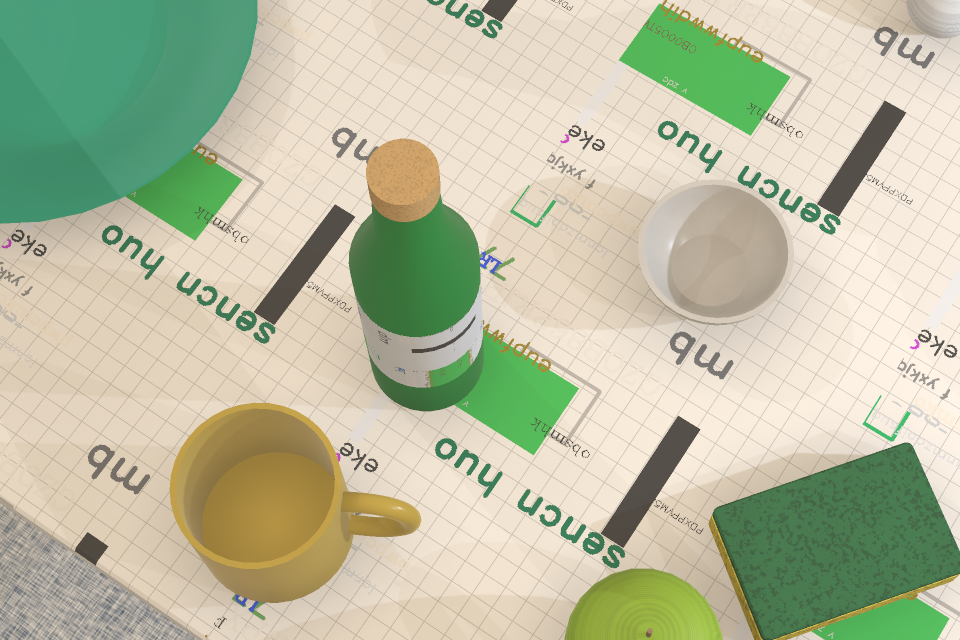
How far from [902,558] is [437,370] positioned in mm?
247

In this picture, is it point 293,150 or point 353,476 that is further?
point 293,150

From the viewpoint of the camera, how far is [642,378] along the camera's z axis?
939 millimetres

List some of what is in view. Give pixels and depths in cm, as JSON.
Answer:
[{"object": "bottle", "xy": [417, 283], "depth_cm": 78.7}, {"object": "mug", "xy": [273, 503], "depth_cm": 91.5}]

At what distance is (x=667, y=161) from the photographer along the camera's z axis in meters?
0.983

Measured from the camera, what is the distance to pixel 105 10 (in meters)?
1.017

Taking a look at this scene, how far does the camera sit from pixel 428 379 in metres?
0.885

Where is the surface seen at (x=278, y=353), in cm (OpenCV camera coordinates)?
(-10.7, 1.8, 94.7)

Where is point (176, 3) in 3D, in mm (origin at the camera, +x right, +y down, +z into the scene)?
(-173, -180, 1015)

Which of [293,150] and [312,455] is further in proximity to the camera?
[293,150]

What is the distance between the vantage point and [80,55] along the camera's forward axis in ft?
3.304

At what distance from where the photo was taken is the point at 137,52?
1.007 meters

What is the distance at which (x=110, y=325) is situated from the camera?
0.954 metres

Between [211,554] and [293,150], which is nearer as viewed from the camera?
[211,554]

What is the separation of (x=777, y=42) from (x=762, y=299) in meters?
0.164

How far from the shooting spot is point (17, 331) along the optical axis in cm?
95.4

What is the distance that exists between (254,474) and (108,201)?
0.169 m

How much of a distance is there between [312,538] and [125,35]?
34.1 centimetres
